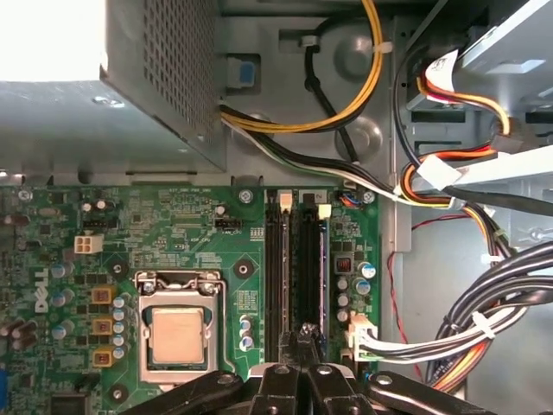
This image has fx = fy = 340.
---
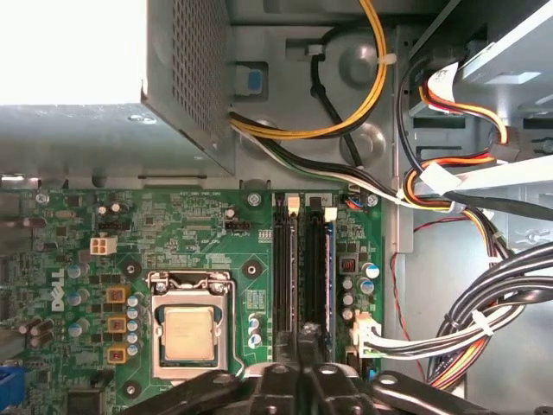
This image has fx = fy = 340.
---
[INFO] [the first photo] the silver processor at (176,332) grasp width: 0.03 m
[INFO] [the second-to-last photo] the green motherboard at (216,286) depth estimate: 0.20 m
